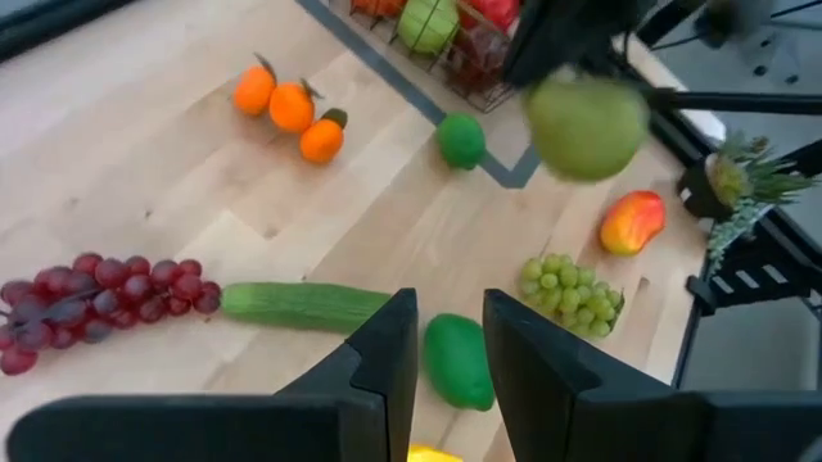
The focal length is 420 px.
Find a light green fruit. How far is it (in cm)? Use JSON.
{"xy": [429, 19], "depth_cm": 46.1}
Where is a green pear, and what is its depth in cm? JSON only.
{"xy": [586, 114], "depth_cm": 23.9}
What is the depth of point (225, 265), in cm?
35.3
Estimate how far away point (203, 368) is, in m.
0.32
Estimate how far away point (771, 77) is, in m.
2.86
